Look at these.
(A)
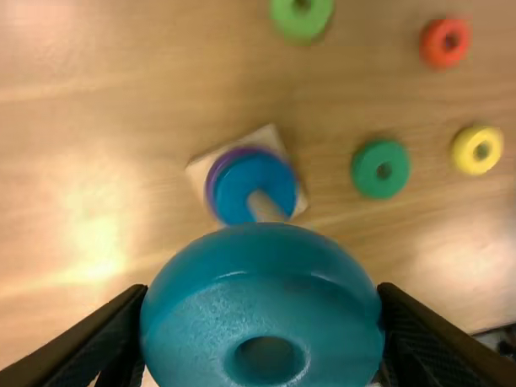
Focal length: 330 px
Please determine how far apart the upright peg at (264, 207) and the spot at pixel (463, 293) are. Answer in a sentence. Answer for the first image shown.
The 3D distance between the upright peg at (264, 207) and the spot at pixel (463, 293) comes to 12.5 in.

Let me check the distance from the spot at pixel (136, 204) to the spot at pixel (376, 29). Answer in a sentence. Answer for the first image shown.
The distance separating the spot at pixel (136, 204) and the spot at pixel (376, 29) is roughly 10.6 in.

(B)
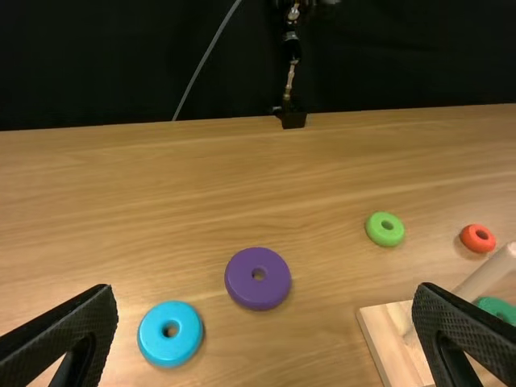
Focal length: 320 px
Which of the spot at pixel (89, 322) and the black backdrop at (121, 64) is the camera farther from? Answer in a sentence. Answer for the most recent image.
Of the spot at pixel (89, 322) and the black backdrop at (121, 64), the one farther from the camera is the black backdrop at (121, 64).

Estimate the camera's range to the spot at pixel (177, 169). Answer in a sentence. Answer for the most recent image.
The photo places the spot at pixel (177, 169) at a depth of 19.5 in.

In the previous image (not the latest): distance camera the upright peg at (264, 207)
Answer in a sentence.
The upright peg at (264, 207) is at a depth of 8.5 in.

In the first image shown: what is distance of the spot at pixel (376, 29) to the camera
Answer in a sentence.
Looking through the camera, the spot at pixel (376, 29) is about 11.8 in away.

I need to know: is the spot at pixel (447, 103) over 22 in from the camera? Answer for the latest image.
yes

